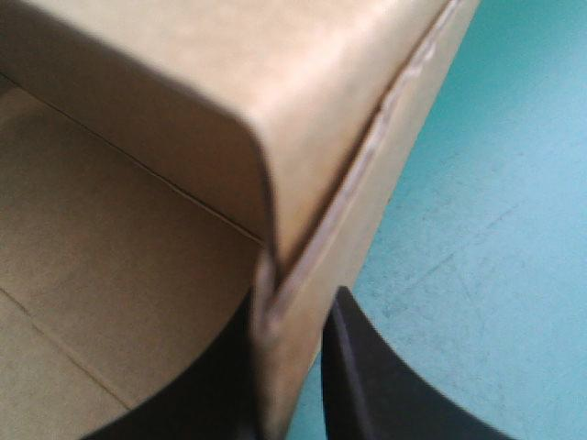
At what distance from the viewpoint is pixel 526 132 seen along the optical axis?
292 mm

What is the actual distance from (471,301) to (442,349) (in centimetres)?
3.1

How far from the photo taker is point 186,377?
77 millimetres

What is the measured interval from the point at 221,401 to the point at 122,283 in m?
0.16

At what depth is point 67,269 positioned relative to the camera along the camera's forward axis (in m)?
0.21

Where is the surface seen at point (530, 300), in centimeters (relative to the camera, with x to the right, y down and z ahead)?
(12.3, 5.3, 23.6)

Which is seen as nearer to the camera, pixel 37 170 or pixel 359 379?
pixel 359 379

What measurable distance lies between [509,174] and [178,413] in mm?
261

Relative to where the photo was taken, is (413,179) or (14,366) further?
(413,179)

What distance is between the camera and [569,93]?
0.31 m

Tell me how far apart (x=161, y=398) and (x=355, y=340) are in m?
0.04

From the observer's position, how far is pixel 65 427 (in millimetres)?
186

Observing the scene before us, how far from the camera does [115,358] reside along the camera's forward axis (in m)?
0.20

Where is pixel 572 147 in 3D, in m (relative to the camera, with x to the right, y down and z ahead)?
(0.176, -0.032, 0.287)

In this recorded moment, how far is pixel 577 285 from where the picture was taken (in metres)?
0.24

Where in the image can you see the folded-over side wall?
[303,238]

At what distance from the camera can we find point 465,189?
0.885 feet

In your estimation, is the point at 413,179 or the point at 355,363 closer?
the point at 355,363
